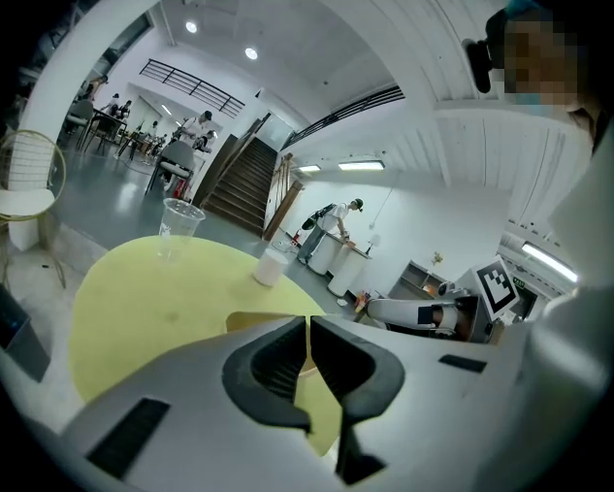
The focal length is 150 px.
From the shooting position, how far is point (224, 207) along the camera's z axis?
2323mm

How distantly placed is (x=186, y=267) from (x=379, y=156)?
10.131ft

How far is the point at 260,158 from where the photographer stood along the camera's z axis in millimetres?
4092

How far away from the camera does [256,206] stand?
2.92 m

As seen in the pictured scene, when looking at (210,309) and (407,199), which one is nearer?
(210,309)

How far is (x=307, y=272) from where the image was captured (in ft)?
7.73

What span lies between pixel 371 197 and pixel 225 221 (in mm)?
2686

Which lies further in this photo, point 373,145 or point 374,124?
point 373,145

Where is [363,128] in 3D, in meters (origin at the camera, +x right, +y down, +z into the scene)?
(0.855, -1.789, 1.783)

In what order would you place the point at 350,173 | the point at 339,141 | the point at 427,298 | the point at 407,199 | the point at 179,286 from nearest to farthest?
the point at 179,286
the point at 427,298
the point at 407,199
the point at 339,141
the point at 350,173

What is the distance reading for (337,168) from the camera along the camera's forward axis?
3.69 metres

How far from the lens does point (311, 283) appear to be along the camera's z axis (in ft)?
6.45

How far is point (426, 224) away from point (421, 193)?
565 millimetres

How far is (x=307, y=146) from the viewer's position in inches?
120.33

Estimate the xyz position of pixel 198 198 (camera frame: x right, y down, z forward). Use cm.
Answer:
(-164.3, -72.3, 185.1)

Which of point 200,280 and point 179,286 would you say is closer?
point 179,286

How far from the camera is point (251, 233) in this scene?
97.91 inches

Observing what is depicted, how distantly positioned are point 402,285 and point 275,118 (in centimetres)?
780.2

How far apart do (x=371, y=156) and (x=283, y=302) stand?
10.072 ft

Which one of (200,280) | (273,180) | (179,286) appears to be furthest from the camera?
(273,180)

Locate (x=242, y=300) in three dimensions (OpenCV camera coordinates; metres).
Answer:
(-0.149, 0.125, 0.307)

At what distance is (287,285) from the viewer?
0.51 meters

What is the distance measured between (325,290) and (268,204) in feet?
7.89
